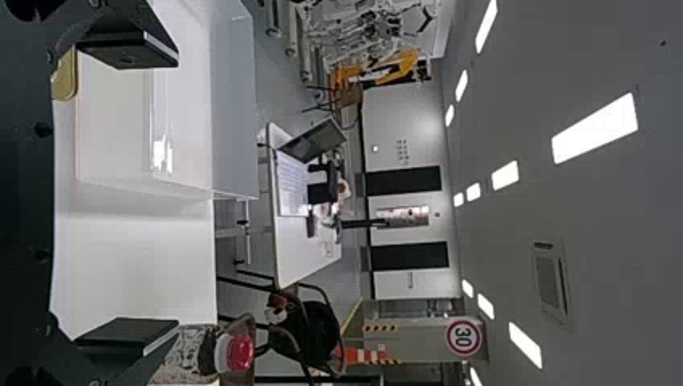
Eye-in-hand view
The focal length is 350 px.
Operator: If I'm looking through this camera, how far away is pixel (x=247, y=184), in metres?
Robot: Roughly 0.592 m from the viewpoint.
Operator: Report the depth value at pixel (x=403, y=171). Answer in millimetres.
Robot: 7682 mm from the camera.
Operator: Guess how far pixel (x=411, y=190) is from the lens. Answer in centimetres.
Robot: 766.0 cm, roughly.
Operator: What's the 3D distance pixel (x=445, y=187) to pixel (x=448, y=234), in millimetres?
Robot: It's about 1029 mm.
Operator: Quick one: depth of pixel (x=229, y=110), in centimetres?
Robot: Roughly 61.5 cm from the viewpoint.
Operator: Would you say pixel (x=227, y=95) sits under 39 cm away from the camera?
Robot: No.
